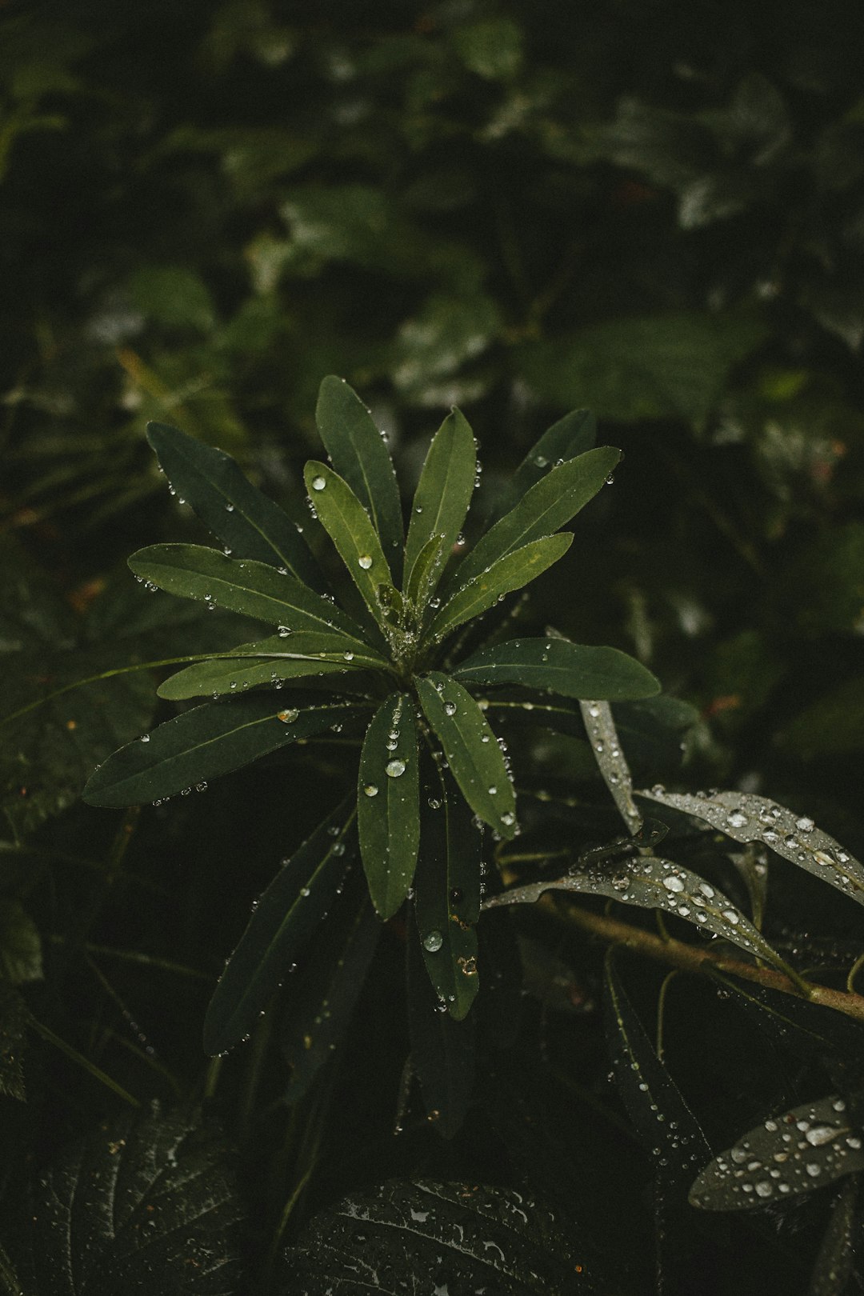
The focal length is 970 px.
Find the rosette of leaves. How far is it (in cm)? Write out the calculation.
Pixel: (370, 678)
Endpoints: (234, 1041), (452, 414)
Size in pixels = √((452 − 234)² + (1041 − 414)²) = 664 px
True size ≈ 13.9 cm
Depth = focal length × true size / size in pixels = 970 × 13.9 / 664 = 20.3 cm
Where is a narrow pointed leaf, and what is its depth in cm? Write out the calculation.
Pixel: (654, 896)
Endpoints: (494, 896), (782, 961)
Size in pixels = √((782 − 494)² + (961 − 896)²) = 295 px
True size ≈ 6.0 cm
Depth = focal length × true size / size in pixels = 970 × 6.0 / 295 = 19.7 cm
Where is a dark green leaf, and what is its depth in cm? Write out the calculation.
Pixel: (206, 746)
Endpoints: (85, 788), (351, 702)
Size in pixels = √((351 − 85)² + (788 − 702)²) = 280 px
True size ≈ 5.6 cm
Depth = focal length × true size / size in pixels = 970 × 5.6 / 280 = 19.4 cm
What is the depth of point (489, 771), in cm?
17.7
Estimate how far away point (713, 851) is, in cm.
23.4
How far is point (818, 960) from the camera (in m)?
0.214
